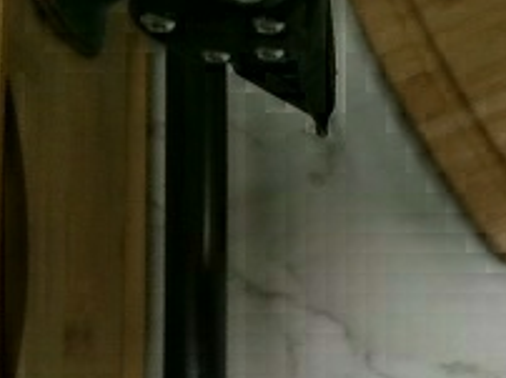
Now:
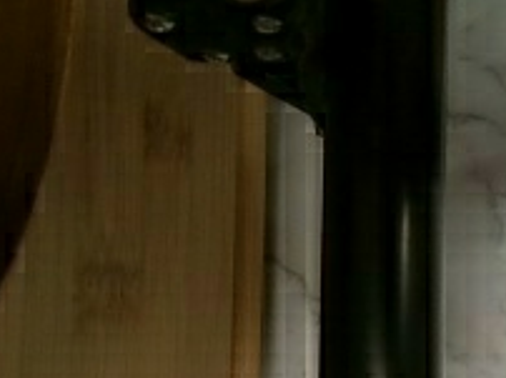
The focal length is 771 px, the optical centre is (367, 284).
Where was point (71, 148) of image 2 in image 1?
[32, 373]
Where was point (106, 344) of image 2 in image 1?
out of view
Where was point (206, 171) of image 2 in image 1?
[106, 349]
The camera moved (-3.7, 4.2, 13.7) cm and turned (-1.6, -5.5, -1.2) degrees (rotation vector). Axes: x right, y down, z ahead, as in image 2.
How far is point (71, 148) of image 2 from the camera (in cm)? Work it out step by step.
Match in image 1: (32, 373)
Lens distortion: small
With the camera's turn undone = (32, 373) rotated by (1.6, 5.5, 1.2) degrees = (116, 342)
Disparity in y = 342 - 148 = 194 px
Pixels from centre = 342 - 284 = 58 px
Depth = (focal length · move down - pixels from centre · move ahead) / disparity = (771 · 4.2 - 58 · 13.7) / 194 = (3238.2 - 794.6) / 194 = 2443.6 / 194 = 12.6 cm
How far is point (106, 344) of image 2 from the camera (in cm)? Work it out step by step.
Match in image 1: out of view, so can't triangulate
Depth by eye ≈ 13.9 cm
